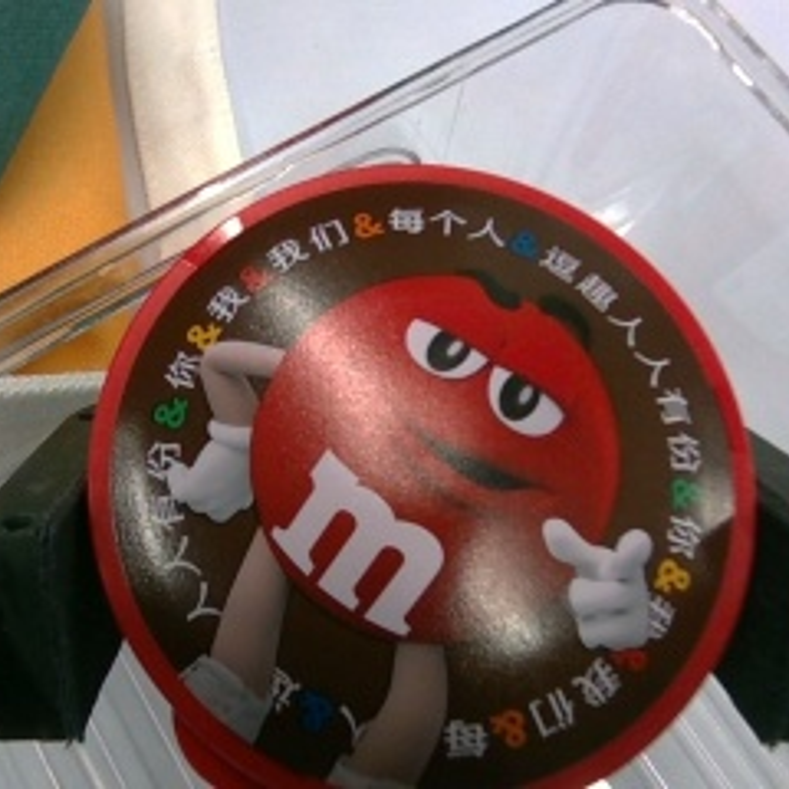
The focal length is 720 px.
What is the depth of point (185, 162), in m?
0.165
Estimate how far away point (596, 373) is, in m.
0.061
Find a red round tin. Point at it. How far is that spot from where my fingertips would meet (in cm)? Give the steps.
Where the fingertips would meet: pixel (387, 435), depth ≈ 11.2 cm
Red round tin: pixel (422, 468), depth ≈ 5.9 cm
Forward = object depth - fingertip depth = 5.9 - 11.2 = -5.3 cm
Right of the fingertips ≈ -0.1 cm
Down from the fingertips ≈ 0.0 cm
Straight-line distance = sqrt(forward^2 + right^2 + down^2) = sqrt((-5.3)^2 + (-0.1)^2 + 0.0^2) = 5.3 cm
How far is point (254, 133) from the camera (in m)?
0.168
